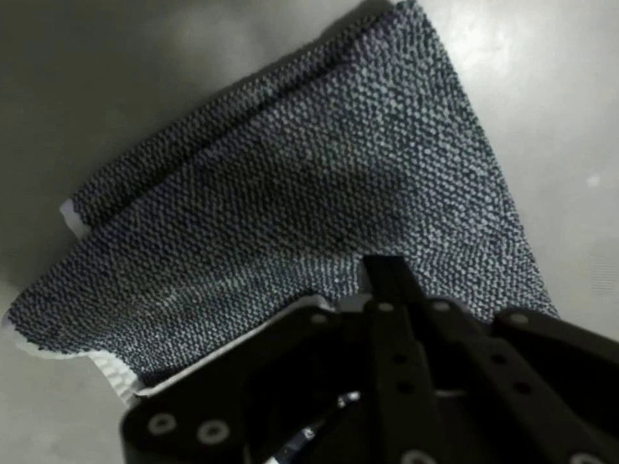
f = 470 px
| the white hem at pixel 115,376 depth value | 26.6 cm |
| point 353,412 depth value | 9.2 cm |
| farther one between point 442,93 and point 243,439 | Point 442,93 |
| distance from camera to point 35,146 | 22.4 cm |
